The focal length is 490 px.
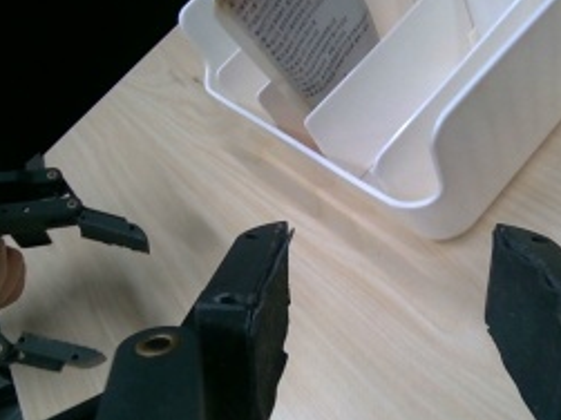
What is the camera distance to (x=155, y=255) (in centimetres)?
37.1

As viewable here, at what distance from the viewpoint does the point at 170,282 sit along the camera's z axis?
1.141 feet

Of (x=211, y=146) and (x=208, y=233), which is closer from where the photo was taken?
(x=208, y=233)

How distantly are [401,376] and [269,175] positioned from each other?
17.6 centimetres

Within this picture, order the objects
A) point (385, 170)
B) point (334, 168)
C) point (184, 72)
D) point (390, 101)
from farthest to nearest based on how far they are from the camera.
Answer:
1. point (184, 72)
2. point (390, 101)
3. point (334, 168)
4. point (385, 170)

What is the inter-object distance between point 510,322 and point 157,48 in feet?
1.76

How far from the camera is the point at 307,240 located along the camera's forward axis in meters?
0.30

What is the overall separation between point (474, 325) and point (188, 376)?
19.2 centimetres

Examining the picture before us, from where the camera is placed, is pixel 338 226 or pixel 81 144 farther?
pixel 81 144

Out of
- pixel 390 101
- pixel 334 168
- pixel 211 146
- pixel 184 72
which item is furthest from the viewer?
pixel 184 72

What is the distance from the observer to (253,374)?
73mm

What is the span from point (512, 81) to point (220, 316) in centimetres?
17.4

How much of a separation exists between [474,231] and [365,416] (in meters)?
0.11

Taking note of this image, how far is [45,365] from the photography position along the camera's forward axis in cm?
26.6

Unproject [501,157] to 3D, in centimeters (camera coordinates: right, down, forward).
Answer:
(10.5, -2.5, 22.1)

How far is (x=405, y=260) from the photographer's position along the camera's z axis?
25.9 cm

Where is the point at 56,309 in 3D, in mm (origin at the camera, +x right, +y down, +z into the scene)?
(-172, 78, 400)

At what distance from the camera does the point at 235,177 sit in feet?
1.21

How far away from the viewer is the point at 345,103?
0.872ft

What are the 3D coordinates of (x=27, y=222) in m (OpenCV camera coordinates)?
(-0.139, 0.007, 0.290)

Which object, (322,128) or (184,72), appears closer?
(322,128)

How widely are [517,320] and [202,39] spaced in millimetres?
313

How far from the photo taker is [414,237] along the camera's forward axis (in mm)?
263
